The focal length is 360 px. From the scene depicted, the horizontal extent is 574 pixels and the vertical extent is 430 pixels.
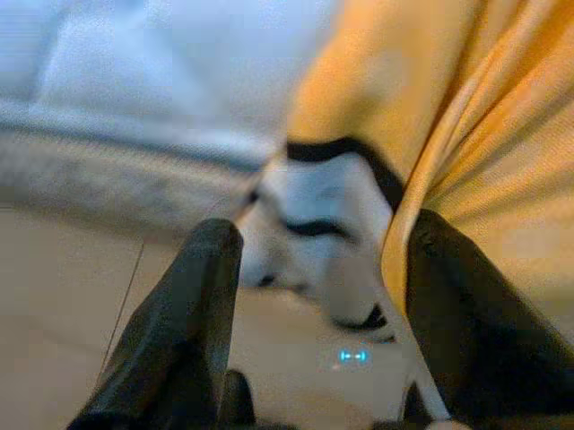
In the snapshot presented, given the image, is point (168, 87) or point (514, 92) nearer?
point (514, 92)

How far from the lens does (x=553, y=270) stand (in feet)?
0.336

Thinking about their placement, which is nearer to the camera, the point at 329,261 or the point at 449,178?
the point at 449,178

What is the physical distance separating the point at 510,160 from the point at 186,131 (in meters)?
0.101

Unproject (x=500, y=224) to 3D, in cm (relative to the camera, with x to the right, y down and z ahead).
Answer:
(6.0, 0.3, 10.1)

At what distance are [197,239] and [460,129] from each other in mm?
66

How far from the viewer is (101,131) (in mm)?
150

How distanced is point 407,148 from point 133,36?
9.6 cm

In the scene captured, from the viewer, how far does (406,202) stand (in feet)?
0.289

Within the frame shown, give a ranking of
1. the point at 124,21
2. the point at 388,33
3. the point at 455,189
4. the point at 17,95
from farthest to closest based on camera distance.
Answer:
the point at 17,95, the point at 124,21, the point at 455,189, the point at 388,33

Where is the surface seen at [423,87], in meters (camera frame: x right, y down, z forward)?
(0.030, -0.028, 0.079)

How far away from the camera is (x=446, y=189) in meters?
0.095

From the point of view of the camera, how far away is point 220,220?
9.9 cm

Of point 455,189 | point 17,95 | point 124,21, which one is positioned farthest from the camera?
point 17,95

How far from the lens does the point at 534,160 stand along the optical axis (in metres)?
0.089

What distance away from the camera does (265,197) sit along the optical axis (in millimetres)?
105

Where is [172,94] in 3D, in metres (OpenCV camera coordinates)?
(-0.039, -0.041, 0.124)

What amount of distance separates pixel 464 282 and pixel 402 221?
0.023 metres

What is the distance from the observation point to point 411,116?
81 millimetres

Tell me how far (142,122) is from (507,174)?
122 millimetres

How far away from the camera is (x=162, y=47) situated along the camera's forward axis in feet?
0.380

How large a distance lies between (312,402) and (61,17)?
1.961 ft

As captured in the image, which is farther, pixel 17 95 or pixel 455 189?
pixel 17 95
